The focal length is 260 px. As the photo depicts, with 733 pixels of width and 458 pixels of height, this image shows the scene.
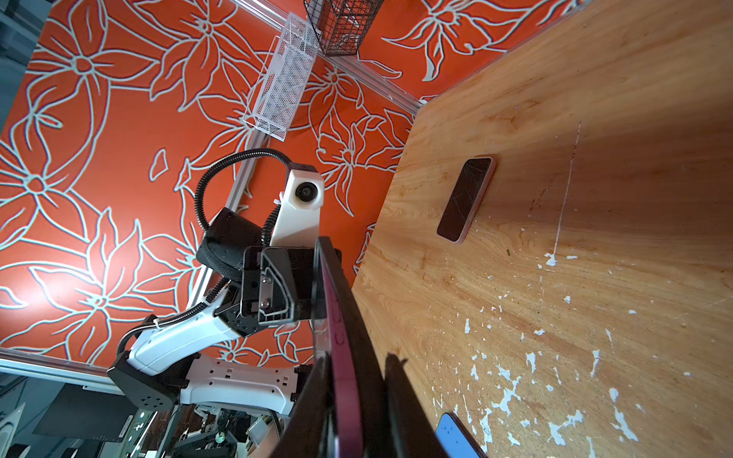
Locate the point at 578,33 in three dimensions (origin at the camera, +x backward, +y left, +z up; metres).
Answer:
(-0.375, -0.323, 0.259)

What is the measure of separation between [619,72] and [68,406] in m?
1.376

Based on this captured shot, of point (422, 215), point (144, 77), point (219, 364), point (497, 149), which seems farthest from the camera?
point (144, 77)

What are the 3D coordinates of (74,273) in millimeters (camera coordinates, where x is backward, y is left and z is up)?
(-657, 728, -124)

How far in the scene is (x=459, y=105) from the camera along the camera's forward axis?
0.617 meters

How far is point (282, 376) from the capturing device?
1.654ft

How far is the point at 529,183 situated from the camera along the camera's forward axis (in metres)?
0.359

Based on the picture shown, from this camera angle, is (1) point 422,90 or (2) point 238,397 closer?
(2) point 238,397

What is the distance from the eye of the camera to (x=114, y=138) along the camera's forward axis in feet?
2.156

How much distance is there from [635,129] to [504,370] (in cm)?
28.1

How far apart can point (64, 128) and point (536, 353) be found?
3.400ft

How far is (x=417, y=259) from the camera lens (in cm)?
54.9

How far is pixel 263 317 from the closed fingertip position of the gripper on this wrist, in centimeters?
15.6

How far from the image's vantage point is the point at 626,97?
0.286 metres

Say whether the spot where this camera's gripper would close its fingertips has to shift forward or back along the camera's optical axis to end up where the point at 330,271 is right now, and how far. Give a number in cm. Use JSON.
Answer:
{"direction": "forward", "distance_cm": 4.3}

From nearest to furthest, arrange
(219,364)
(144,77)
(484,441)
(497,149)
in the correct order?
(484,441) → (497,149) → (219,364) → (144,77)

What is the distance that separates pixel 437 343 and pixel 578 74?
41.6cm

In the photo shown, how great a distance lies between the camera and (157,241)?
70.4 centimetres

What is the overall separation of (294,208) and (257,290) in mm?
82

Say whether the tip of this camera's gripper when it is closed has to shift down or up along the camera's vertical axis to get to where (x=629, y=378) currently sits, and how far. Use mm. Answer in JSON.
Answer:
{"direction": "down", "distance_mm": 69}

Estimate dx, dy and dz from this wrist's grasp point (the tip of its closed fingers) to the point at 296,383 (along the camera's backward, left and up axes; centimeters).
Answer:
(-41.1, 12.0, -24.7)

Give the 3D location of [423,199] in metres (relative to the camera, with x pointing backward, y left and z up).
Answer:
(-0.614, -0.157, 0.051)

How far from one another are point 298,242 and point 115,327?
30.34 inches

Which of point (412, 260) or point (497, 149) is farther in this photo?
point (412, 260)

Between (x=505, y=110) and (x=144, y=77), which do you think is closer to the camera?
(x=505, y=110)

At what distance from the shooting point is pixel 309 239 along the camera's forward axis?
0.270 meters

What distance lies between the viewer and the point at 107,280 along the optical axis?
0.679 metres
